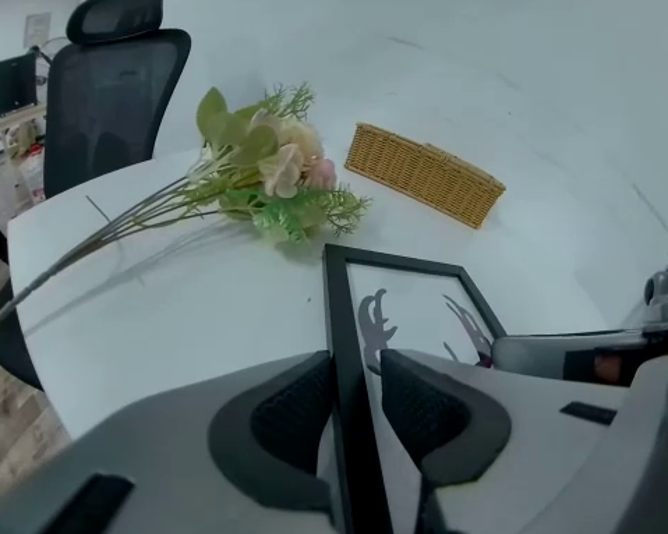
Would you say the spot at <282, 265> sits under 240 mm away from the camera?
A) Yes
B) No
A) Yes
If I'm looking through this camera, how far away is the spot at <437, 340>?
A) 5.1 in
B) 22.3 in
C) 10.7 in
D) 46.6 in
A) 5.1 in
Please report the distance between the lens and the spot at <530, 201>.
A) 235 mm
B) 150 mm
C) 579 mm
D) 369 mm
D) 369 mm
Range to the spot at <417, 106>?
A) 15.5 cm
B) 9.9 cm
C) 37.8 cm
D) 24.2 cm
C) 37.8 cm
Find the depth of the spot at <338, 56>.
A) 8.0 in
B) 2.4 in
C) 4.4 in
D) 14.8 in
D) 14.8 in
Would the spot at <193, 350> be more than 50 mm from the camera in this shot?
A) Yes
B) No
A) Yes
